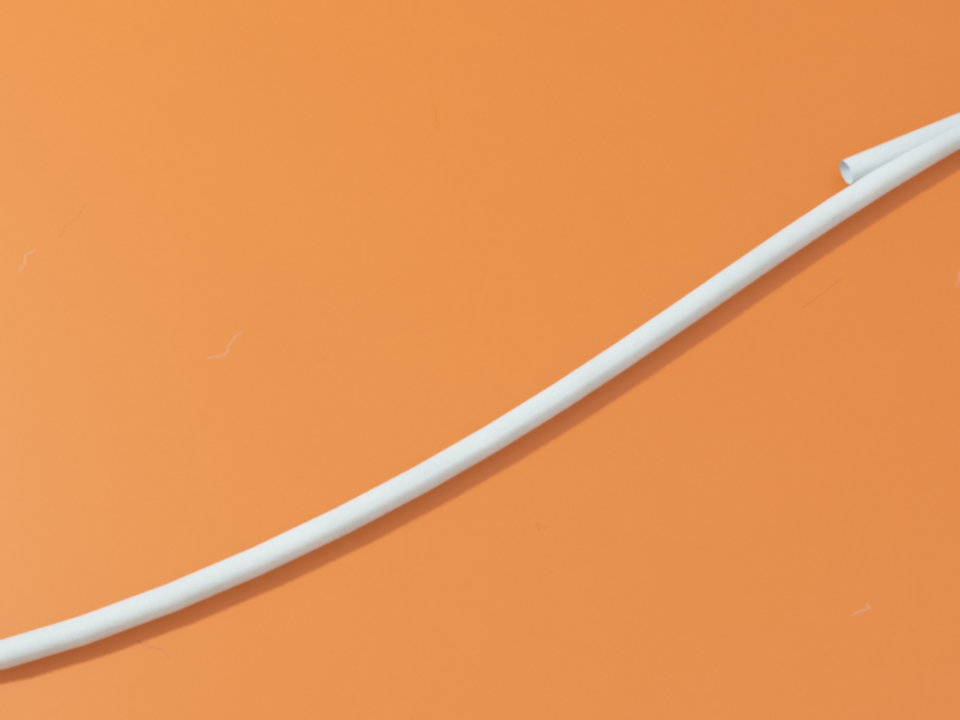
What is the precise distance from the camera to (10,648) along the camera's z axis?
0.438 m

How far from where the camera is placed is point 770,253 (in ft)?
1.574

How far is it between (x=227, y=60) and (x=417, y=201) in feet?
0.208

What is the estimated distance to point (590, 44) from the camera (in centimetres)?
51.0

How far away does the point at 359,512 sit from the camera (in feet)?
1.482

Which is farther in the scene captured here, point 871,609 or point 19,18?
point 19,18

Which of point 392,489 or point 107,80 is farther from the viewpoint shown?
point 107,80

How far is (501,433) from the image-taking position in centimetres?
46.0

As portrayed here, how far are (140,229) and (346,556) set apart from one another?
99mm

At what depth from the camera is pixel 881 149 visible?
492 mm

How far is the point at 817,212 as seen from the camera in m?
0.485

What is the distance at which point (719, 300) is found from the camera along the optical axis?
476 mm

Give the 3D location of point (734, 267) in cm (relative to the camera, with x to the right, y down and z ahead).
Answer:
(6.1, -2.2, 47.9)

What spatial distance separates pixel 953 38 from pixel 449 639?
206mm

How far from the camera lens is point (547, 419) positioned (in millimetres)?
465

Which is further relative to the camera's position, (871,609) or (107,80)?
(107,80)

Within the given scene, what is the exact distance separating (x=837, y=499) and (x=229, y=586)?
0.464ft

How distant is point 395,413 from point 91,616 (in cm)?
8.4

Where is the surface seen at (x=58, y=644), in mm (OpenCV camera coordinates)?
(-93, 63, 439)

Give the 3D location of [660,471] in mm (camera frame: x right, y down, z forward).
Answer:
(42, 26, 464)

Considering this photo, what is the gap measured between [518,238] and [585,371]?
0.136 ft
